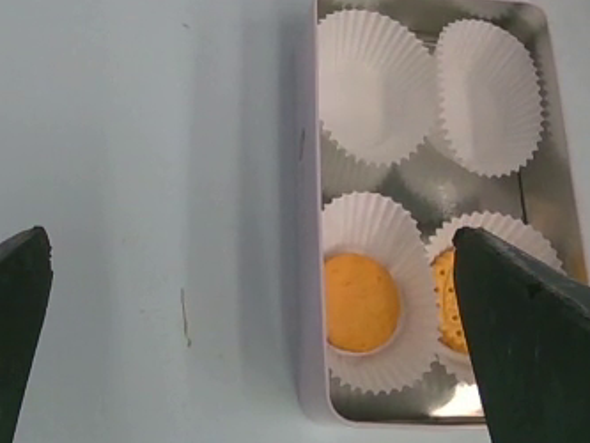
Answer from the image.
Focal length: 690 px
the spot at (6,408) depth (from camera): 0.124 m.
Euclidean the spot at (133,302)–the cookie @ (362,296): 0.101 m.
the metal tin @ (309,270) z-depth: 0.297 m.
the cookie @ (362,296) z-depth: 0.313 m.
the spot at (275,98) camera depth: 0.341 m.
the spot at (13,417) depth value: 0.128 m.
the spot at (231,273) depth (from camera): 0.314 m.
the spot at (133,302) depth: 0.303 m.
